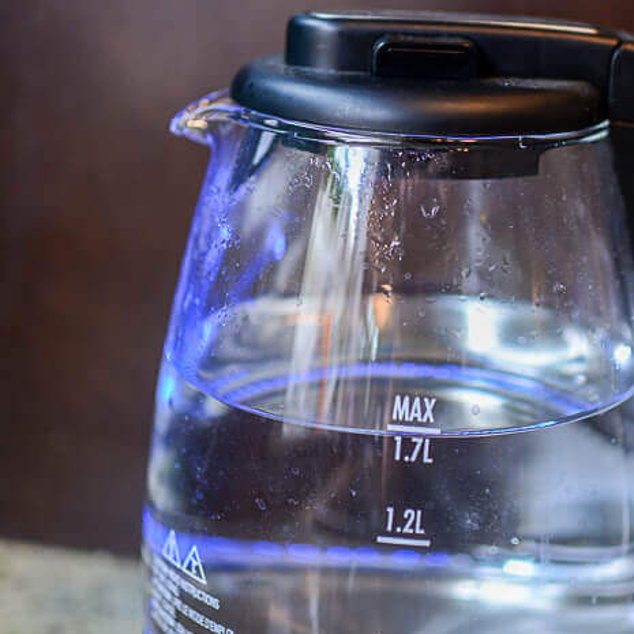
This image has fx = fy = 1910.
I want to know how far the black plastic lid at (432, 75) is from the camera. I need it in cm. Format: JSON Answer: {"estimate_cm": 50.4}
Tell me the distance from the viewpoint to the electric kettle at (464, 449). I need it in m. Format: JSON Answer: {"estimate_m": 0.519}
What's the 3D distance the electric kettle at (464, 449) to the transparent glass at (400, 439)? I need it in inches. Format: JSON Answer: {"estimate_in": 0.7}
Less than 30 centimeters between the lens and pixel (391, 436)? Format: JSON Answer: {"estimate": false}
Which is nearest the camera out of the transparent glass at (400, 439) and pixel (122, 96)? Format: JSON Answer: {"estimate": "transparent glass at (400, 439)"}
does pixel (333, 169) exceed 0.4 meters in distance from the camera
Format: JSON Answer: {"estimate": true}
